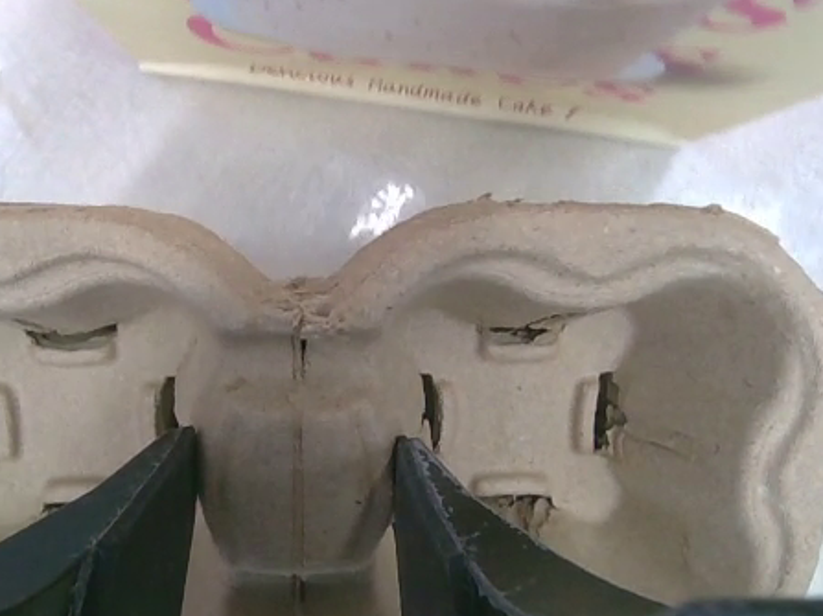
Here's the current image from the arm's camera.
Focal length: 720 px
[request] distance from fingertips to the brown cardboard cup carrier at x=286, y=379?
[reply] My estimate: 0.022m.
